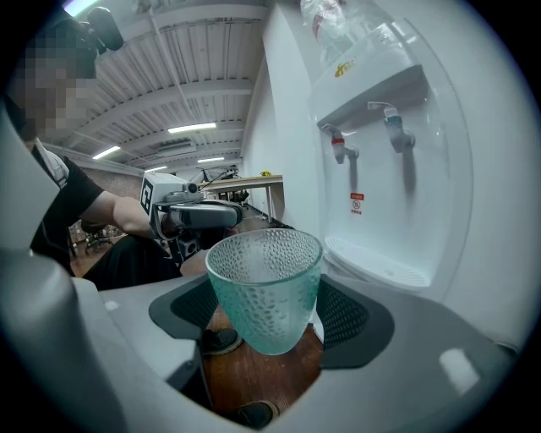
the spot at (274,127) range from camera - 1.7m
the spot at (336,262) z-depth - 0.3m
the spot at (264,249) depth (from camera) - 0.1m
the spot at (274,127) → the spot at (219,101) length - 2.3m
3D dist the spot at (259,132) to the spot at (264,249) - 2.9m
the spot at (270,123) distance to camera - 1.8m
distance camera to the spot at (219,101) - 2.5m
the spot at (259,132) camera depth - 2.4m
